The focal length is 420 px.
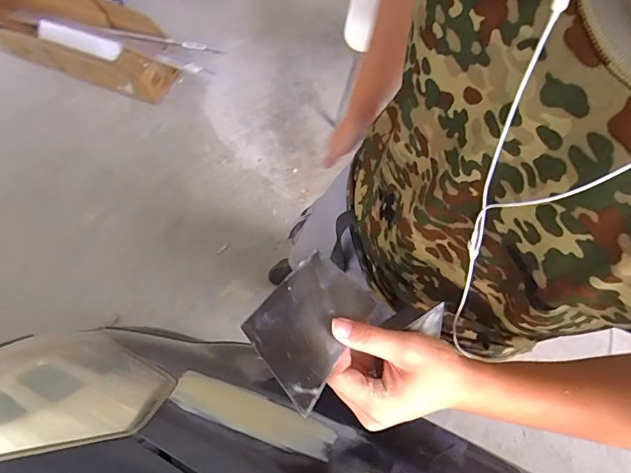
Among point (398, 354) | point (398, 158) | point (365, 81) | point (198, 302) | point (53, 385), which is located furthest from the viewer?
point (198, 302)

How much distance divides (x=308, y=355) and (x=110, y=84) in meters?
1.631

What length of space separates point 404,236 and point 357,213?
144 mm

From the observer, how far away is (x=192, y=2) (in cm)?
184.5

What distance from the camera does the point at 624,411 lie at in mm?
341

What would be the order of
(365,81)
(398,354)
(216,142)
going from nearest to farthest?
(398,354)
(365,81)
(216,142)

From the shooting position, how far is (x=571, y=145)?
0.227m

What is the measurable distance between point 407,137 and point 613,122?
0.546 ft

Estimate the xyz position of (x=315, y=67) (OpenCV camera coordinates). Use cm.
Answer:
(0.1, -72.2, 179.6)

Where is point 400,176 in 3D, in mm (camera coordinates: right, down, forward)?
(81, -57, 402)

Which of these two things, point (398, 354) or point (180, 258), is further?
point (180, 258)

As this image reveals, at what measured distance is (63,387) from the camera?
447 millimetres

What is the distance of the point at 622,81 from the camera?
192mm

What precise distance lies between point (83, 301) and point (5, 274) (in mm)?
508

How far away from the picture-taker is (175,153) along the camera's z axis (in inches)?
62.98

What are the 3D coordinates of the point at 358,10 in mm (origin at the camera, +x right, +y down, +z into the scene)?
(136, -715, 1336)

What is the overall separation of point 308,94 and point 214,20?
0.551 metres

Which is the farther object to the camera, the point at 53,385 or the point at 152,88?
the point at 152,88

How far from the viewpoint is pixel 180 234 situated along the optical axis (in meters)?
1.472

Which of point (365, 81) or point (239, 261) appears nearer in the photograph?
point (365, 81)

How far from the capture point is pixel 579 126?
21.8 centimetres

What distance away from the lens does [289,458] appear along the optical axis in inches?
15.32

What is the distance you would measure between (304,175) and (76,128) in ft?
2.933
